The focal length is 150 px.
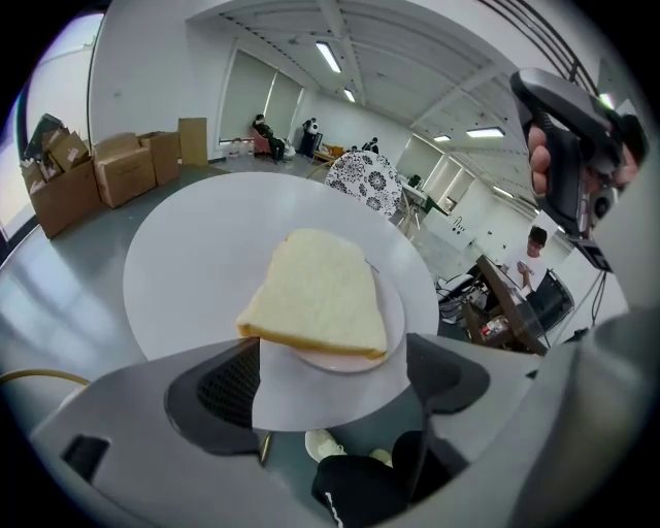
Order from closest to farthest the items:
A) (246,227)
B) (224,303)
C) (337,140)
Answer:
(224,303) < (246,227) < (337,140)

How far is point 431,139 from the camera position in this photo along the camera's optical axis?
431.6 cm

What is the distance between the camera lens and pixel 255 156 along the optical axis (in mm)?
3433

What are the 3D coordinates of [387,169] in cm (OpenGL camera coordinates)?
(27.6, 47.1, -69.2)

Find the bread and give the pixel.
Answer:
(320, 294)

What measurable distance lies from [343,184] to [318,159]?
5.42 metres

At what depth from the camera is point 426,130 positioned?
12.522ft

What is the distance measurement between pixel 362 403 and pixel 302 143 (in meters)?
6.52

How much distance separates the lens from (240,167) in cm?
268.5

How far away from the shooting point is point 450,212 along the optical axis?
564.9cm

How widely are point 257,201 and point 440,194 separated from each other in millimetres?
7700

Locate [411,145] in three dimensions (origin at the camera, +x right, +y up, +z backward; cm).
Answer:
(306.0, 450.7, -476.6)

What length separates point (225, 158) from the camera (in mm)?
2698

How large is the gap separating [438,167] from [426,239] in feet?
13.17

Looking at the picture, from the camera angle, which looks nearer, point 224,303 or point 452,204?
point 224,303

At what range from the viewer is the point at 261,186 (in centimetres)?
33.1

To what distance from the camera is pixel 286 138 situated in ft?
15.15

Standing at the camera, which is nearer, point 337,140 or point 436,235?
point 436,235
